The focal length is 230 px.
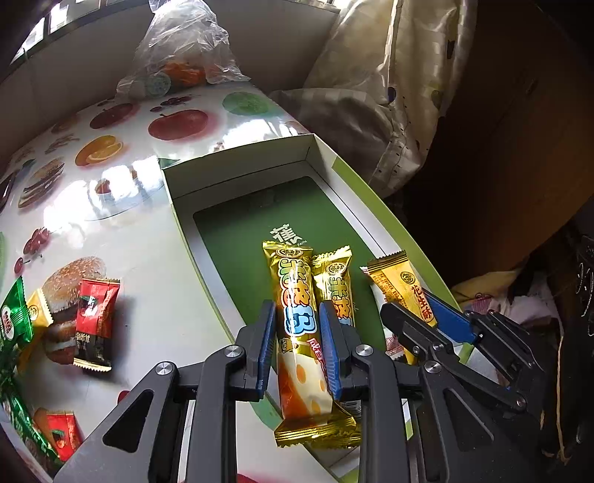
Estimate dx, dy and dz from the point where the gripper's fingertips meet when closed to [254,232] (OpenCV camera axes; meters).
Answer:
(-0.031, -0.048, 0.044)

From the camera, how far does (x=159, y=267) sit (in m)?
0.145

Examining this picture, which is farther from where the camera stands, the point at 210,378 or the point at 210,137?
the point at 210,137

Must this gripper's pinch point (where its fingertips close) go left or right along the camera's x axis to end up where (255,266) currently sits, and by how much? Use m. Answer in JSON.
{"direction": "left", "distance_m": 0.028}

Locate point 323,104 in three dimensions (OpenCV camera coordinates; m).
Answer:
(0.065, -0.335, 0.450)

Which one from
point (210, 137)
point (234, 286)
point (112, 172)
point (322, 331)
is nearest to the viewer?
point (322, 331)

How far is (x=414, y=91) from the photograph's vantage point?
37.8 centimetres

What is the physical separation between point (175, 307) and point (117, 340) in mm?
52

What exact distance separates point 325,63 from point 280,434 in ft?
2.236

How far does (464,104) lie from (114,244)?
0.858 metres

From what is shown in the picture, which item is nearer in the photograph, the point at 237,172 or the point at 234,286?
the point at 234,286

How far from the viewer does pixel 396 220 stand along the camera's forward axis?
0.553ft

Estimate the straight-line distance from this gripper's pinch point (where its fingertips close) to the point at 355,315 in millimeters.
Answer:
53

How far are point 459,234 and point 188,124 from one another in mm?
883

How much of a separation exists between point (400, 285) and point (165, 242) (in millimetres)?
172

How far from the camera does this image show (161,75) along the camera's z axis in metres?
0.244

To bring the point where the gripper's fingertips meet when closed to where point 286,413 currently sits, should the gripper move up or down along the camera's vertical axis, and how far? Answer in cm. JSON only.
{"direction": "down", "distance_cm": 4.5}

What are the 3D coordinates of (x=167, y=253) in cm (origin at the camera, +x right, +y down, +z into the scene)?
(-9.6, 0.3, 15.1)

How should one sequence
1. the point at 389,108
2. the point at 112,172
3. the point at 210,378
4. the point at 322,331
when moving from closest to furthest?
the point at 210,378
the point at 322,331
the point at 112,172
the point at 389,108

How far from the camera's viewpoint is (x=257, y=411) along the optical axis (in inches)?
4.48

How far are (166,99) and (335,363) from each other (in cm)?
41.0

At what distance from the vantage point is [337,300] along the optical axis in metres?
0.137

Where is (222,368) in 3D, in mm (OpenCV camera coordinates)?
(-25, 41, 68)

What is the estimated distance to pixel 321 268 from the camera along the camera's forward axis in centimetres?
15.1

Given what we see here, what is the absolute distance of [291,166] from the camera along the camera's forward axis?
0.723 ft

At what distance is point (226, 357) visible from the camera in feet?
0.246
